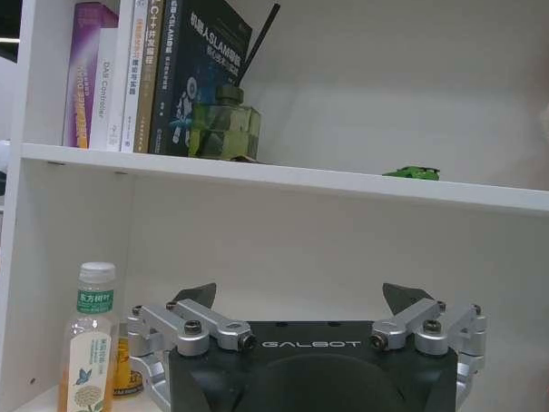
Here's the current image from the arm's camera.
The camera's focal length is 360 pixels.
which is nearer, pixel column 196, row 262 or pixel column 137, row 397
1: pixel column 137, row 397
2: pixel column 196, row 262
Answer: 1
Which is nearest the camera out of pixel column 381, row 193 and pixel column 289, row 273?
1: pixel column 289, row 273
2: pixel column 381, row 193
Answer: 2
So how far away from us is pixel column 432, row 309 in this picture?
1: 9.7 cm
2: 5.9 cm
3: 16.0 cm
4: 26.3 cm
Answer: 3
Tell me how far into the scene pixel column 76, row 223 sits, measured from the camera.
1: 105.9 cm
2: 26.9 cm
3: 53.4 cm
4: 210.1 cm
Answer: 3
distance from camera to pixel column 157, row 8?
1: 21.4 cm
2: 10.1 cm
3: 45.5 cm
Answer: 3
